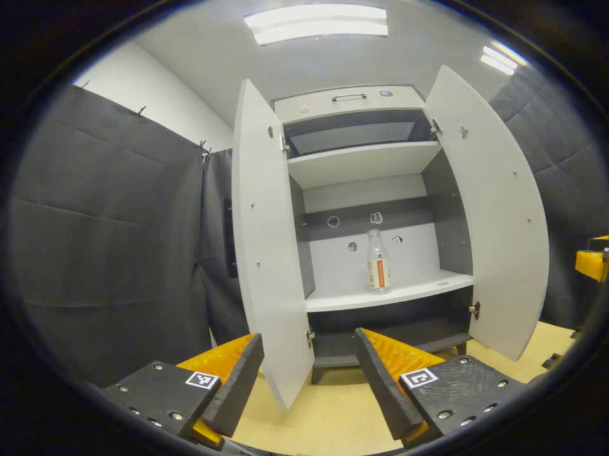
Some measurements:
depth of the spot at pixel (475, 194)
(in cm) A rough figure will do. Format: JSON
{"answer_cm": 37}
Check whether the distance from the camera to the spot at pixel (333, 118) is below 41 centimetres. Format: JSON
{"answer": false}
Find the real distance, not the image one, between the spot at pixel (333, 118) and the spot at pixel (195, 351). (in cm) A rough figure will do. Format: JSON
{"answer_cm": 133}
